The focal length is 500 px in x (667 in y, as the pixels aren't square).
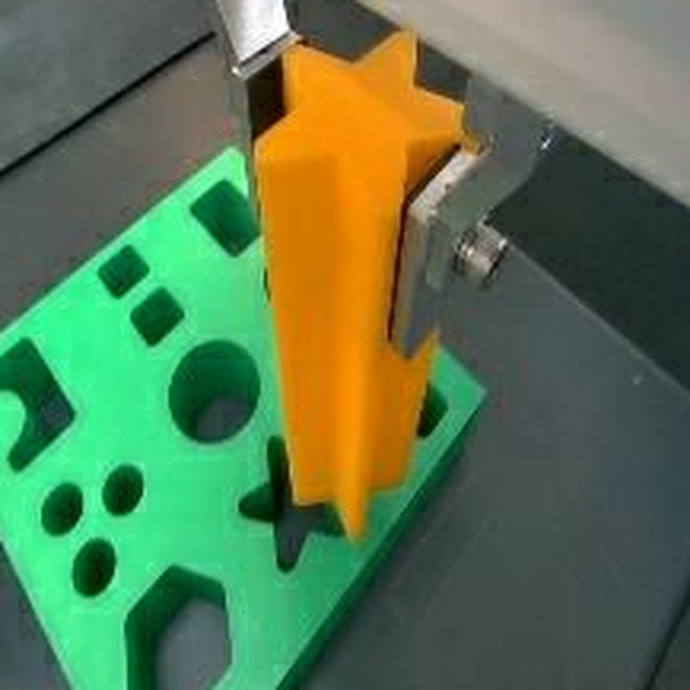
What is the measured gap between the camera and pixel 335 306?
0.486 feet

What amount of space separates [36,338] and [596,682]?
13.99 inches

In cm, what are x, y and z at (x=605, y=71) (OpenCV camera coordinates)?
(3.4, -2.7, 6.6)

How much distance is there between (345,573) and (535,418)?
0.559 feet

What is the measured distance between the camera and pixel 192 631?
270mm

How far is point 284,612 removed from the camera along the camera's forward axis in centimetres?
23.2

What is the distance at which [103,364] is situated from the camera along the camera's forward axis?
0.286 m

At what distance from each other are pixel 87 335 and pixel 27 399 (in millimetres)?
62

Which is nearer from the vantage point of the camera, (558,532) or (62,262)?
(558,532)

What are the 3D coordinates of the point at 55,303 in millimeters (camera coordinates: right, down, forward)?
(-184, -20, 303)

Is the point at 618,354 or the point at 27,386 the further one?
the point at 618,354

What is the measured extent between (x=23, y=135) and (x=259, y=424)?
33.4 cm

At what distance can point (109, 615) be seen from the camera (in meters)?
0.227

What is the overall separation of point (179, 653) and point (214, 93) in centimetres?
38.0

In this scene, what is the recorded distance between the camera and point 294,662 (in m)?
0.223

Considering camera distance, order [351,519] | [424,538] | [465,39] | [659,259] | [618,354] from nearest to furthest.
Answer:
[465,39], [351,519], [424,538], [659,259], [618,354]

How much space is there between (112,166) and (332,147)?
1.260 feet

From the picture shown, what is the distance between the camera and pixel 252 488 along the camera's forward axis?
0.847 feet

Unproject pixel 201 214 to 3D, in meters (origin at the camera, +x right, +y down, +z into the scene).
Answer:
(-0.105, -0.072, 0.359)

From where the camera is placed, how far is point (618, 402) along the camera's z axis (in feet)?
1.152

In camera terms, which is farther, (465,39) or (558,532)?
(558,532)

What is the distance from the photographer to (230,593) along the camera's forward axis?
9.24 inches

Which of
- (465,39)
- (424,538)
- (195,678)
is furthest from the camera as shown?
(424,538)
